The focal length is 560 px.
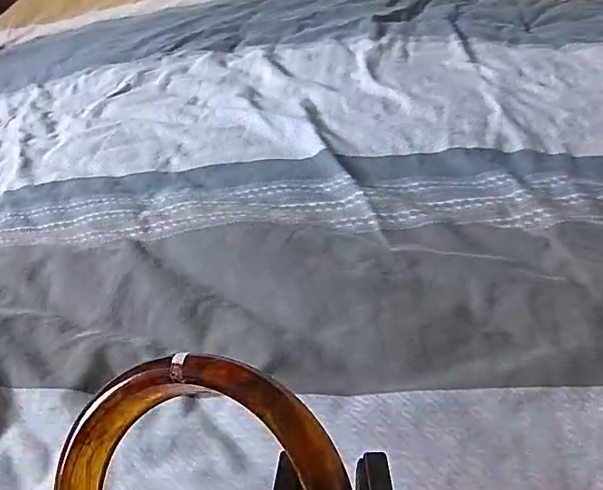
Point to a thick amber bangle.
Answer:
(76, 479)

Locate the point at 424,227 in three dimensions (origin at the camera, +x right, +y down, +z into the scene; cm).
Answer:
(8.4, -1.3, 37.8)

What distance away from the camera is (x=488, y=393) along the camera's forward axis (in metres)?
0.258

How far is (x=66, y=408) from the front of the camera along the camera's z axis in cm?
29.5

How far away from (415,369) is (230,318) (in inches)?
4.58

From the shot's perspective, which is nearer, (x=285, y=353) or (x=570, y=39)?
(x=285, y=353)

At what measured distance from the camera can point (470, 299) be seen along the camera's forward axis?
12.33 inches

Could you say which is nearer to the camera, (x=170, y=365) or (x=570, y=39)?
(x=170, y=365)

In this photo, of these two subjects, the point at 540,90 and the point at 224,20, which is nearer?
the point at 540,90

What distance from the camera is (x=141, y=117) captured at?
61.9cm

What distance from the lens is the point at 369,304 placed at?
32.3cm

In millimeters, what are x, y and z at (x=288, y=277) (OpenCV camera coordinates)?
(-8, 21, 353)

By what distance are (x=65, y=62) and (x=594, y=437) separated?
0.946 metres

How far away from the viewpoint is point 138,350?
0.321m

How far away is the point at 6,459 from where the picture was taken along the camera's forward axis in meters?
0.272

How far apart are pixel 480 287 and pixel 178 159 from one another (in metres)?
0.319

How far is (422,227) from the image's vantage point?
1.242 feet

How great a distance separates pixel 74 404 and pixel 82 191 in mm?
260
